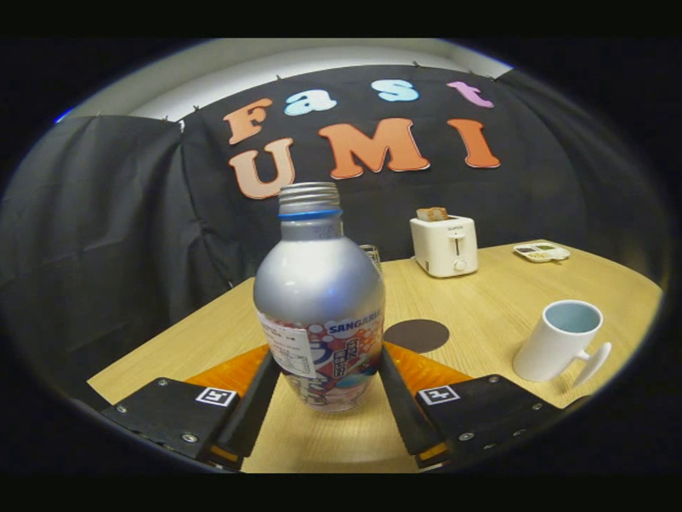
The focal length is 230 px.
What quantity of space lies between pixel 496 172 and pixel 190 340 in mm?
1145

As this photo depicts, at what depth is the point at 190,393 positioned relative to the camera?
0.06 m

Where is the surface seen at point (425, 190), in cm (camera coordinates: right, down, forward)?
(32.4, -28.4, 81.7)

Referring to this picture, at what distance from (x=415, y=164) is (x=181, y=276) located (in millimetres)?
1262

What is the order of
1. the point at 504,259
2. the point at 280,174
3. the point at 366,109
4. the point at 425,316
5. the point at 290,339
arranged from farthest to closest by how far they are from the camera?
1. the point at 280,174
2. the point at 366,109
3. the point at 504,259
4. the point at 425,316
5. the point at 290,339

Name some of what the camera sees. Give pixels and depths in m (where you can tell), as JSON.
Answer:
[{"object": "white mug", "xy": [558, 343]}, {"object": "dark round coaster", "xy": [416, 335]}, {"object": "wooden table", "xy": [485, 299], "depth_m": 0.381}, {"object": "white toaster", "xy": [445, 246], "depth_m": 0.511}, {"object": "small white tray", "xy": [541, 252]}, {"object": "silver bottle", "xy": [319, 284], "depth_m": 0.088}]

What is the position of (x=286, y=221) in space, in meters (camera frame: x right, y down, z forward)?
(-0.023, -0.017, 0.096)

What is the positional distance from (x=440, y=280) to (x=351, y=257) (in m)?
0.48

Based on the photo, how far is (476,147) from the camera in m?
0.70

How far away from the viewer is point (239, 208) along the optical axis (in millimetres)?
1103

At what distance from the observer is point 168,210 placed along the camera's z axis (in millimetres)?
978

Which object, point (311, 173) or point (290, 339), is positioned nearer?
point (290, 339)

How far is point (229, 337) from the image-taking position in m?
0.39

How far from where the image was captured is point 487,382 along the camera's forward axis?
69 mm

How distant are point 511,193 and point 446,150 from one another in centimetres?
33.0

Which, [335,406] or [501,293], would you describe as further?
[501,293]

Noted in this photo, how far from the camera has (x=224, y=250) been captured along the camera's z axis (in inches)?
46.51

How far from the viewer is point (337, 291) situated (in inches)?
3.49
